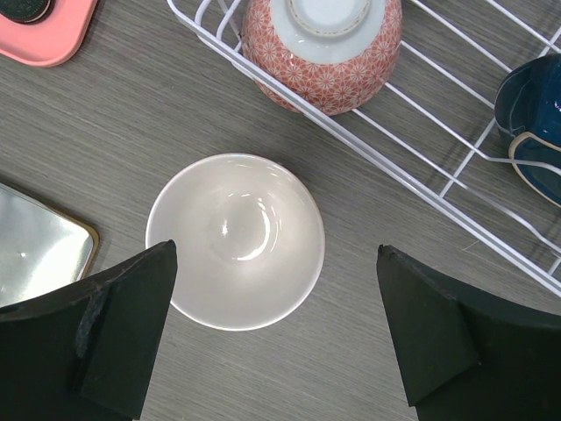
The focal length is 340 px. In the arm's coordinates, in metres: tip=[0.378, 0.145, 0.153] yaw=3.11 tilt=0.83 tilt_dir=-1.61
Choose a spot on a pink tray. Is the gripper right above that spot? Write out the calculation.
Pink tray: at (44, 44)
Going straight down, the gripper lands at: (276, 225)
Error right in the picture ≈ -0.184 m
Error up in the picture ≈ 0.140 m
Picture right, in the arm's axes = (cos(yaw), sin(yaw)) = (cos(3.11), sin(3.11)) = (-1.000, 0.032)
Picture up, in the arm's axes = (-sin(yaw), cos(yaw)) = (-0.032, -1.000)
Move = error right × picture right + error up × picture up = -0.184 × (-1.000, 0.032) + 0.140 × (-0.032, -1.000) = (0.180, -0.146) m
Target = tip + move = (0.378, 0.145) + (0.180, -0.146) = (0.558, -0.001) m
Length of the move = √(0.180² + (-0.146)²) = 0.232 m
Lined up (within 0.02 m)? 0.232 ≥ 0.02, so no
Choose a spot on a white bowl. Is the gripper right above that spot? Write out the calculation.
White bowl: at (242, 219)
Going straight down, the gripper lands at: (276, 225)
Error right in the picture ≈ -0.028 m
Error up in the picture ≈ 0.004 m
Picture right, in the arm's axes = (cos(yaw), sin(yaw)) = (cos(3.11), sin(3.11)) = (-1.000, 0.032)
Picture up, in the arm's axes = (-sin(yaw), cos(yaw)) = (-0.032, -1.000)
Move = error right × picture right + error up × picture up = -0.028 × (-1.000, 0.032) + 0.004 × (-0.032, -1.000) = (0.028, -0.005) m
Target = tip + move = (0.378, 0.145) + (0.028, -0.005) = (0.406, 0.140) m
Length of the move = √(0.028² + (-0.005)²) = 0.028 m
Lined up (within 0.02 m)? 0.028 ≥ 0.02, so no
